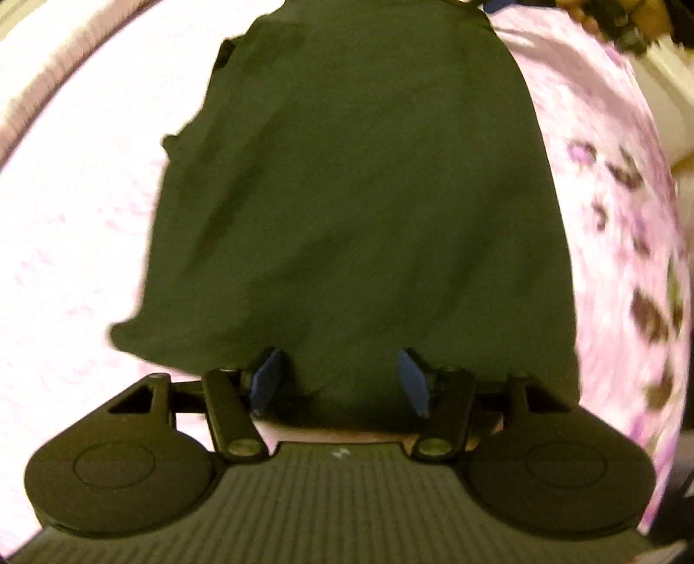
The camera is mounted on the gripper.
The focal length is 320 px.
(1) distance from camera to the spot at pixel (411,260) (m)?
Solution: 0.185m
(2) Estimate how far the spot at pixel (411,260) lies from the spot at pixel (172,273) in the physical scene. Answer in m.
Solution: 0.156m
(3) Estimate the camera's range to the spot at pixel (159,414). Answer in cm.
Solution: 6.7cm
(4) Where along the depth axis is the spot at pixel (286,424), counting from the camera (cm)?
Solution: 16.2cm
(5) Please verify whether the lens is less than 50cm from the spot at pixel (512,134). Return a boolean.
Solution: true
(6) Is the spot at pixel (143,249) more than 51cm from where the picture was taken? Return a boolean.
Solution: false
